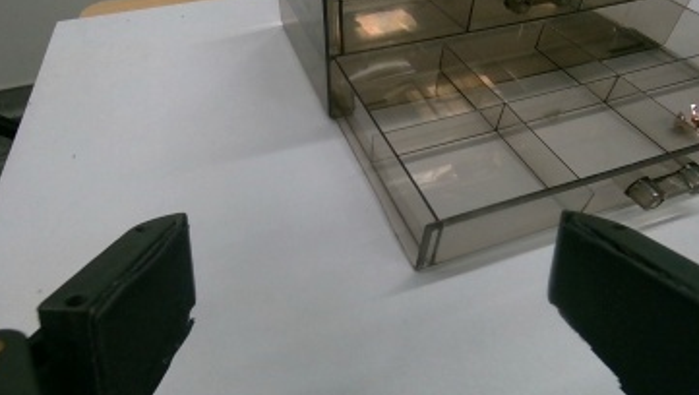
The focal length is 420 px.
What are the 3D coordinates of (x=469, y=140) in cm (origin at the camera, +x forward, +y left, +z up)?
(23.2, -6.5, 3.1)

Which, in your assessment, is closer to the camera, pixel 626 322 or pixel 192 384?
pixel 626 322

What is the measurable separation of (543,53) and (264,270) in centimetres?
21.2

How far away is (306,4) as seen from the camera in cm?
22.6

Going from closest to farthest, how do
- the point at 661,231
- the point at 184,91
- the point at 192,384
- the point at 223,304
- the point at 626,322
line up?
the point at 626,322 → the point at 192,384 → the point at 223,304 → the point at 661,231 → the point at 184,91

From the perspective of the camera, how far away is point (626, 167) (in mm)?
178

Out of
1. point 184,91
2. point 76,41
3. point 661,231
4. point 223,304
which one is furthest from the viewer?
point 76,41

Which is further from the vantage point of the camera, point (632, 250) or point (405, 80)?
point (405, 80)

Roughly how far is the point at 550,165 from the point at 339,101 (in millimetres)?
115

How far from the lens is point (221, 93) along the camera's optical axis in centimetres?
26.6

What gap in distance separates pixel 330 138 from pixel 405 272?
93 millimetres

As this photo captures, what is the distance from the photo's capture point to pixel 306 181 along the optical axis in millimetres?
212

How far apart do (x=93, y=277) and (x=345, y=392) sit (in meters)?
0.104

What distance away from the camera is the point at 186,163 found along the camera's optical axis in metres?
0.221

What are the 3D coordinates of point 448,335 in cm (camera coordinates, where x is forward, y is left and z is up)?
(15.7, -3.6, -5.2)

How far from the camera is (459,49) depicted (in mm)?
241

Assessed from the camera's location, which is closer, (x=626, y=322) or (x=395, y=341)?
(x=626, y=322)

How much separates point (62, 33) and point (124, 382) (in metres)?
0.361

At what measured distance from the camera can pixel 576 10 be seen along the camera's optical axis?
24.9 cm

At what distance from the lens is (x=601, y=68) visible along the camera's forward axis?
0.917ft

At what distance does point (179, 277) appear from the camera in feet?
0.271

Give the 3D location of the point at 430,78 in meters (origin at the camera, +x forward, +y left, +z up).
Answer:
(0.249, -0.047, 0.069)

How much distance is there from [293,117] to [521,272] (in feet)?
0.488
